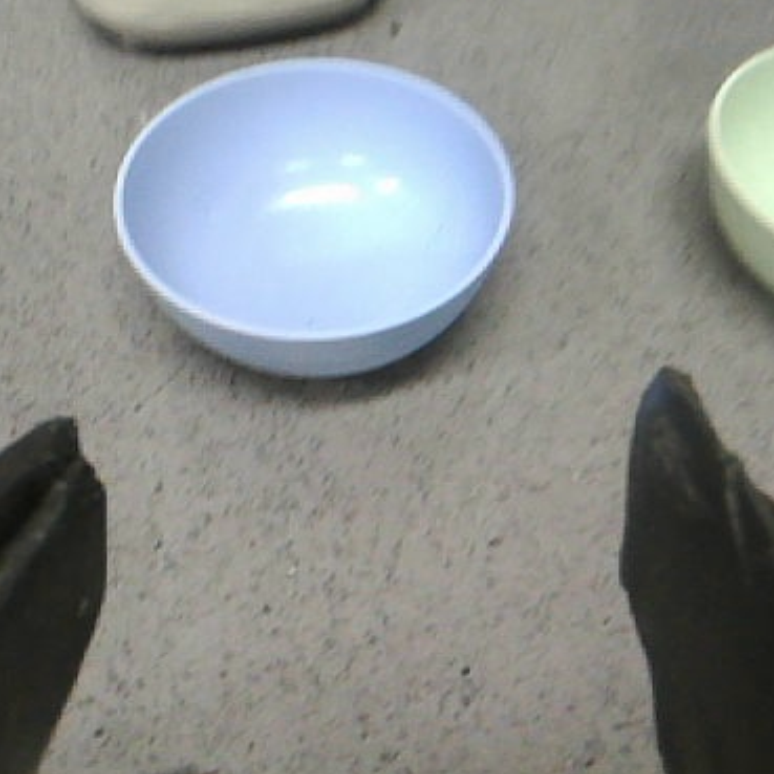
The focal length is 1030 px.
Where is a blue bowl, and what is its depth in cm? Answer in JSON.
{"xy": [315, 215], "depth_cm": 39.2}
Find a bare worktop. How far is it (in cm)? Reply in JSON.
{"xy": [345, 609], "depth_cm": 30.3}
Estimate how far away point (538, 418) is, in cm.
34.6
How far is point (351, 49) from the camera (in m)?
0.47
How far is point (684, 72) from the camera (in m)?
0.47
